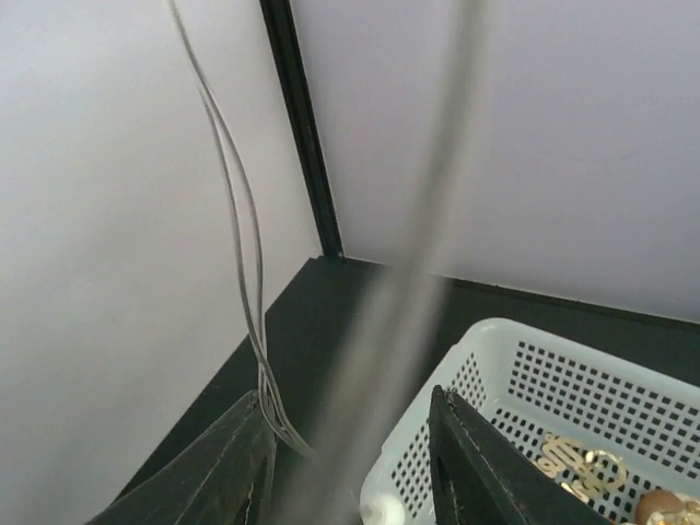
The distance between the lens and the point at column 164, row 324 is 20.7 inches.
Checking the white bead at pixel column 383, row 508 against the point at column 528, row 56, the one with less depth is the white bead at pixel column 383, row 508.
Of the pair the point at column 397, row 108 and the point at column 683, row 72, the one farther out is the point at column 397, row 108.
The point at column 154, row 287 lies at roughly 19.8 inches from the camera.
